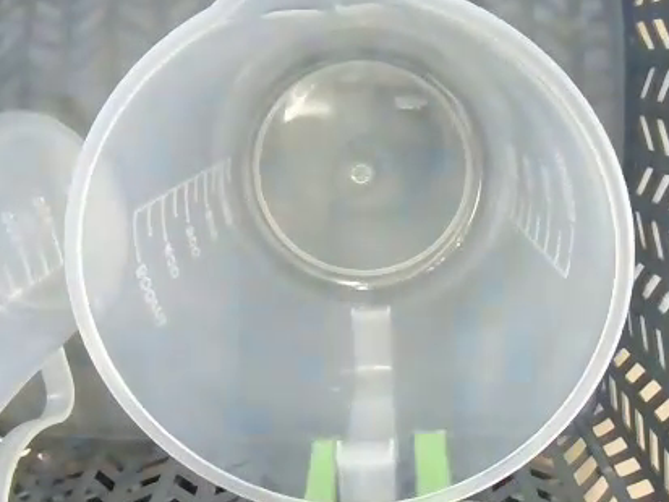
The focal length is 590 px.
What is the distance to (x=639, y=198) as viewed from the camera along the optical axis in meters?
0.189

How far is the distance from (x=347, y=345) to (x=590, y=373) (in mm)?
91

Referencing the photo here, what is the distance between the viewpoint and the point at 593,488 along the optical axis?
190 mm

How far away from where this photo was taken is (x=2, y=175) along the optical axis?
0.468 feet

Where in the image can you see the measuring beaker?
(357, 224)

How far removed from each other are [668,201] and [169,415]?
15.9 centimetres

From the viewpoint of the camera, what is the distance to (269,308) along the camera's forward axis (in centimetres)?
17.2

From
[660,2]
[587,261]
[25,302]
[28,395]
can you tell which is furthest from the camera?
[28,395]

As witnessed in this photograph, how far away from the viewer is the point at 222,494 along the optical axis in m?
0.202

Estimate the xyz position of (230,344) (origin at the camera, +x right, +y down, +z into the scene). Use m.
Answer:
(-0.026, 0.023, 0.143)

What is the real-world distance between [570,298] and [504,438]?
0.030 m

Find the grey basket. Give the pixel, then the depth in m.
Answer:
[18,46], 0.192 m

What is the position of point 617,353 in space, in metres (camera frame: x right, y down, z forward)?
(0.109, 0.037, 0.206)

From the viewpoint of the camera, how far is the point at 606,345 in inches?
3.60

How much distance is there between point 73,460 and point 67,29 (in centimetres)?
17.4

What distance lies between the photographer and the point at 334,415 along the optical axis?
0.140 m

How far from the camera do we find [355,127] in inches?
7.31

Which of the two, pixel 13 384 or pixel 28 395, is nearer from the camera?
pixel 13 384

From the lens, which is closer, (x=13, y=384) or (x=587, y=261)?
(x=587, y=261)
